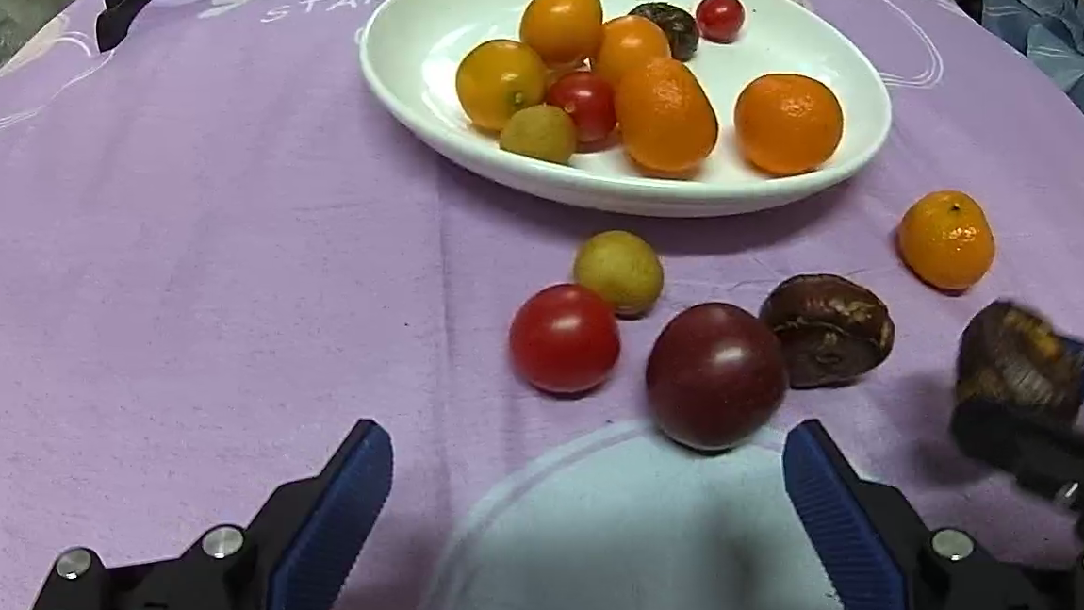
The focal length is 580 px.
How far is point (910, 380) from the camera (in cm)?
17.6
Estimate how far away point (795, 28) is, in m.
0.309
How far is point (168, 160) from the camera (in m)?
0.211
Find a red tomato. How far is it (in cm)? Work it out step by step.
Location: (565, 338)
Opposite edges: (565, 282), (565, 397)
Apparent span = 397 - 282 = 115 px
True span: about 3.1 cm
Depth = focal length * true span / apparent span = 580 * 3.1 / 115 = 15.6 cm
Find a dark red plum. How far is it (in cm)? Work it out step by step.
Location: (715, 374)
Opposite edges: (670, 438), (756, 318)
Apparent span = sqrt((756 - 670)^2 + (438 - 318)^2) = 148 px
True span: about 3.8 cm
Depth = focal length * true span / apparent span = 580 * 3.8 / 148 = 14.9 cm
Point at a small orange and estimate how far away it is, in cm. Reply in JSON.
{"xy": [946, 239], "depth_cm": 19.5}
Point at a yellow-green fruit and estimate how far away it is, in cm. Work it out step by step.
Location: (619, 272)
Opposite edges: (585, 241), (657, 299)
Apparent span = sqrt((657 - 585)^2 + (299 - 241)^2) = 92 px
True span: about 2.8 cm
Depth = focal length * true span / apparent span = 580 * 2.8 / 92 = 17.7 cm
